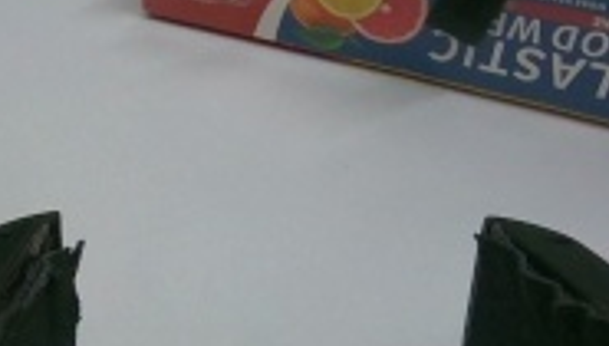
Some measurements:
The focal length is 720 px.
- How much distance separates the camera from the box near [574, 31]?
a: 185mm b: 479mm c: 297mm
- c: 297mm
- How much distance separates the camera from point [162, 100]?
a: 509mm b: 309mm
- b: 309mm
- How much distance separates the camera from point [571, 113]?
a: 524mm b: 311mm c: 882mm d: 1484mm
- b: 311mm
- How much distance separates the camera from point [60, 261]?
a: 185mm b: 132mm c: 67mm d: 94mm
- d: 94mm
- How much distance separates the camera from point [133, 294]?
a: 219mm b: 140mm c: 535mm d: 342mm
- a: 219mm
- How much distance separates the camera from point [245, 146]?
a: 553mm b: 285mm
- b: 285mm
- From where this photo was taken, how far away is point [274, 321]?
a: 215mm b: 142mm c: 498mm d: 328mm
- a: 215mm
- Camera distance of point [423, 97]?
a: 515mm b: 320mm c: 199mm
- b: 320mm
